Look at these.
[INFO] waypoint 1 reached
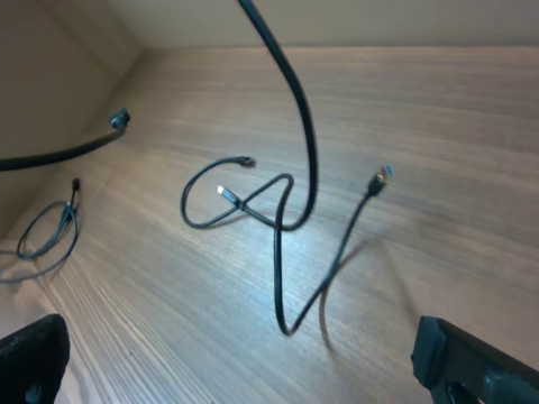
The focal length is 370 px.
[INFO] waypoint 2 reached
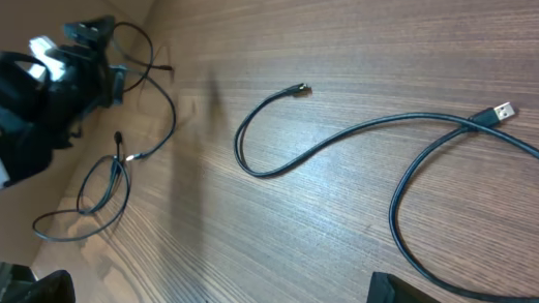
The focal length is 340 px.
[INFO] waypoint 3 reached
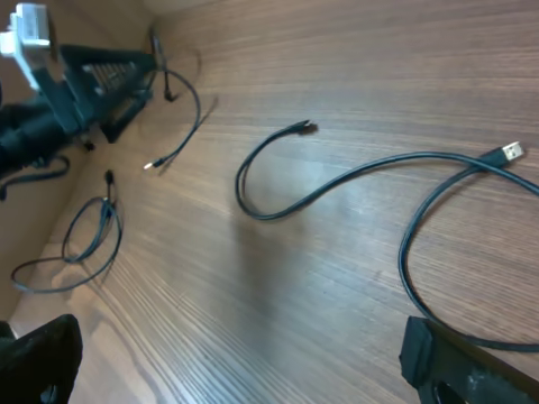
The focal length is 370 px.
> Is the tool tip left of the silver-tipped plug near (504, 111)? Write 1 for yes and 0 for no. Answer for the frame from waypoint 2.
1
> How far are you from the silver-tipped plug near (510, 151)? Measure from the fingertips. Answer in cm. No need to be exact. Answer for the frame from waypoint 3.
About 31 cm from the silver-tipped plug near (510, 151).
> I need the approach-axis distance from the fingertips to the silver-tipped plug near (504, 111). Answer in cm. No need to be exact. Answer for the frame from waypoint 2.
21 cm ahead.
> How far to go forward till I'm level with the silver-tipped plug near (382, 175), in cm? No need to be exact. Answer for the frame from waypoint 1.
The silver-tipped plug near (382, 175): 32 cm.
